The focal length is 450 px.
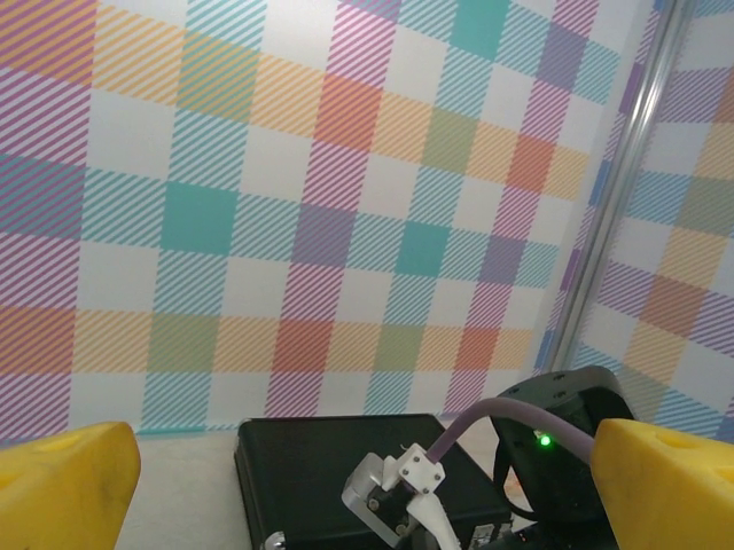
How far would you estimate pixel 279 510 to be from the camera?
443mm

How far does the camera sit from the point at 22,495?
2.55 inches

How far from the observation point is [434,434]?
0.64 m

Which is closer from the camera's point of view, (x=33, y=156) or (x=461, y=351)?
(x=33, y=156)

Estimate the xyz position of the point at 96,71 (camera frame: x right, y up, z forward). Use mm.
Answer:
(-294, 229, 497)

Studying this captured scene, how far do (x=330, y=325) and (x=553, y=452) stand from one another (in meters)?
0.51

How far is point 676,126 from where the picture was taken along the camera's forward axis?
0.79 metres

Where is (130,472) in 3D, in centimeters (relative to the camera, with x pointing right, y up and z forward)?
(-4.8, -4.1, 9.2)

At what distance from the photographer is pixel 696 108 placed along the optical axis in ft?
2.49

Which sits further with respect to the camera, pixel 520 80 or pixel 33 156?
pixel 520 80

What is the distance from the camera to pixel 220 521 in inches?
19.52

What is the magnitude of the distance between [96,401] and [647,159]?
99.1 centimetres

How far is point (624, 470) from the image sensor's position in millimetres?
84

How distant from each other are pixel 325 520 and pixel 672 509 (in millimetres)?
432

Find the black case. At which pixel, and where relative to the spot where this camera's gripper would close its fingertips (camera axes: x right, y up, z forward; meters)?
(311,460), offset (-0.058, -0.180, 0.434)

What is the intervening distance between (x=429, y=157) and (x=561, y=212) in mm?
318

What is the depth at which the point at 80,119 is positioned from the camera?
50.4 centimetres

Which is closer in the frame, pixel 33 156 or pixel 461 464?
pixel 33 156
